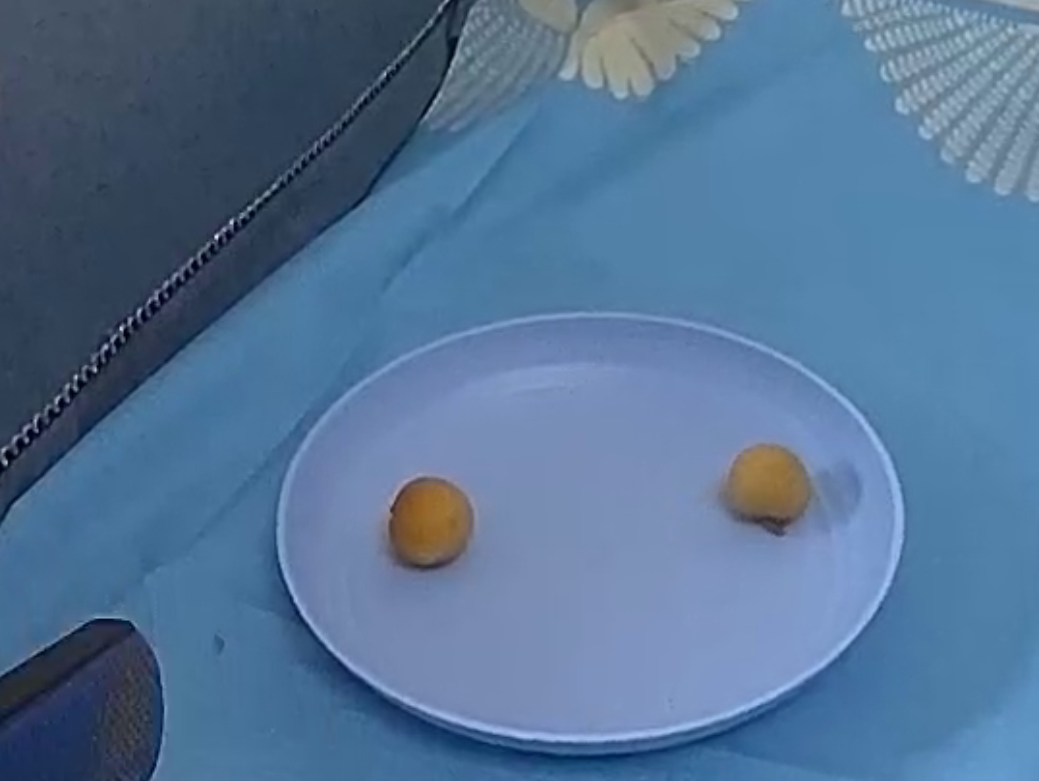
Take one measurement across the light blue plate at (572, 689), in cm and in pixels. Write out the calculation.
Real size ≈ 19.2 cm
Edge pixels: (277, 534), (904, 534)
Size in the image = 904 − 277 = 627 px
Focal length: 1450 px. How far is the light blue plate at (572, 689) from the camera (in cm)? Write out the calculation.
Depth = focal length × real size ÷ size in the image = 1450 × 19.2 ÷ 627 = 44.4 cm
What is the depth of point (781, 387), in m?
0.495
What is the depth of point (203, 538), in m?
0.454
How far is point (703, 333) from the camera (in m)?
0.512
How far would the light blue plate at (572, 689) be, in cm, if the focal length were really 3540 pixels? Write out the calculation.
Depth = focal length × real size ÷ size in the image = 3540 × 19.2 ÷ 627 = 108.4 cm
